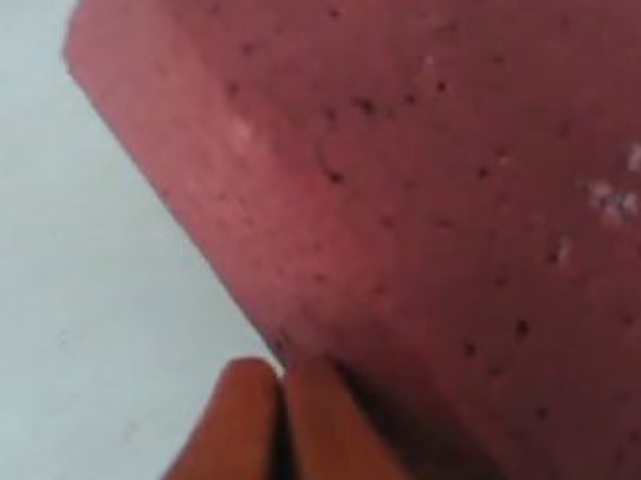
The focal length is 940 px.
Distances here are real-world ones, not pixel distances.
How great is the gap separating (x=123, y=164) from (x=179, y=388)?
5.8 cm

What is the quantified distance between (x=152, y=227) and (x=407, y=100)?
140mm

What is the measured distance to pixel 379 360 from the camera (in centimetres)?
10.9

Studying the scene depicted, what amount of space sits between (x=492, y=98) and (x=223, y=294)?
0.468 ft

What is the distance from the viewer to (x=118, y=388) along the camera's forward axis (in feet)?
0.749

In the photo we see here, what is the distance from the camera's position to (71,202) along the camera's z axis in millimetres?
231

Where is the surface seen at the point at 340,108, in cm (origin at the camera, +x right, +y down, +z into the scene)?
(0.2, -1.5, 10.6)

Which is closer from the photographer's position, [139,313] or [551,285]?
[551,285]

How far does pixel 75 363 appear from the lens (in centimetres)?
22.5

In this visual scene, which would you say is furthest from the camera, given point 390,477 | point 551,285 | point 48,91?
point 48,91

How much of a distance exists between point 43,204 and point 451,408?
151 mm

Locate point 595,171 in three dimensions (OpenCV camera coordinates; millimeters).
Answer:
(32, -8, 112)

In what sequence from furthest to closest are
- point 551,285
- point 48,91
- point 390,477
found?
point 48,91, point 551,285, point 390,477

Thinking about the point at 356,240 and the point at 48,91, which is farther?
the point at 48,91

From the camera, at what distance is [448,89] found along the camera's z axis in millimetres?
110

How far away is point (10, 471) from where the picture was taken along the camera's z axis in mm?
216

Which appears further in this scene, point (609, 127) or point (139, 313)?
point (139, 313)

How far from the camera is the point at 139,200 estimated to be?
0.238 m

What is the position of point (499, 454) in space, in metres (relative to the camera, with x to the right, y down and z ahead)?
(0.019, 0.023, 0.104)

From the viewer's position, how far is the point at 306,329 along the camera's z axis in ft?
0.385

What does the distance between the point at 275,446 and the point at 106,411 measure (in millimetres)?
140

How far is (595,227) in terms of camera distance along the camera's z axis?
0.111 metres
